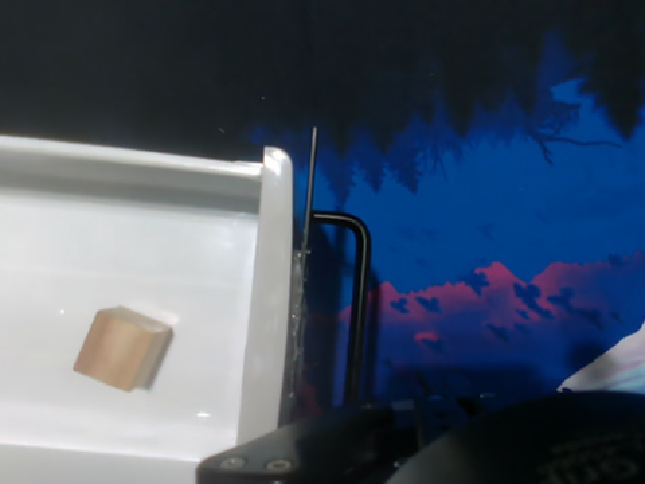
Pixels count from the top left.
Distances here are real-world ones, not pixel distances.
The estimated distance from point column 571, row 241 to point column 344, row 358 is 6.8 inches.
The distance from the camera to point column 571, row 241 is 16.1 inches.
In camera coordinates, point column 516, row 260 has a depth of 16.1 inches.
